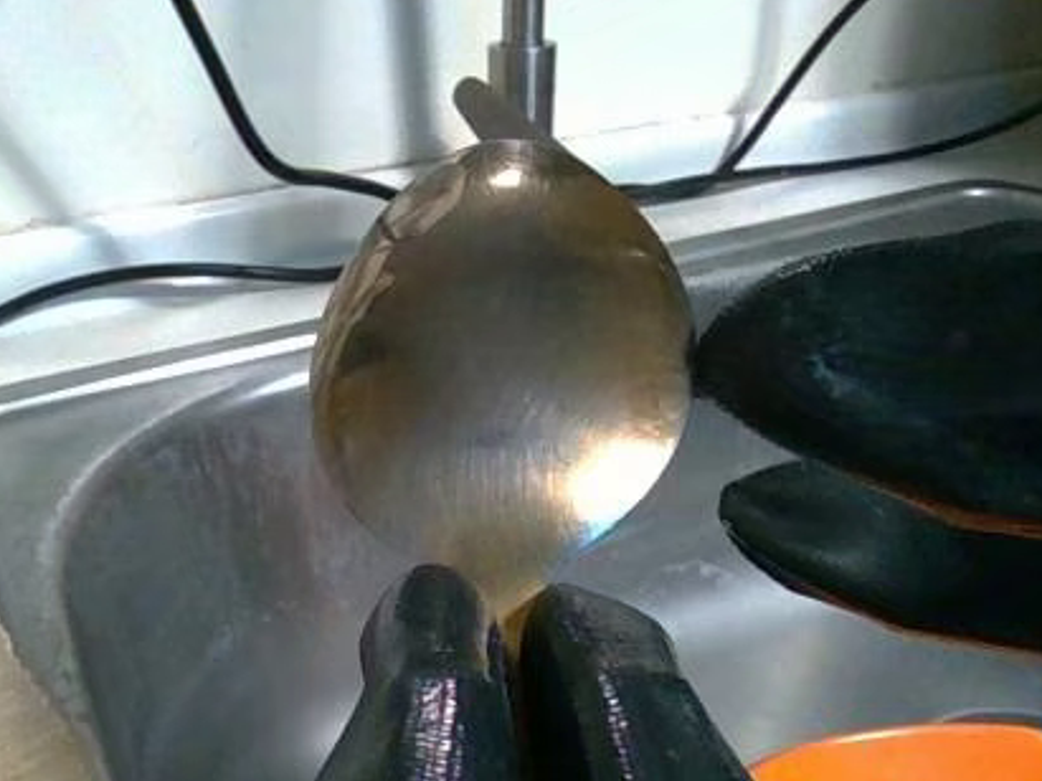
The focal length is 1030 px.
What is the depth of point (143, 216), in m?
0.44
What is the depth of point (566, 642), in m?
0.09
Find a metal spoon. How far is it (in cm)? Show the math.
Position in the image: (495, 389)
Opposite edges: (391, 544), (616, 191)
Apparent size = sqrt((616 - 391)**2 + (544 - 191)**2) = 419 px
True size ~ 5.1 cm
Distance = focal length * true size / apparent size = 1030 * 5.1 / 419 = 12.5 cm
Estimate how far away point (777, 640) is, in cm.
53.1
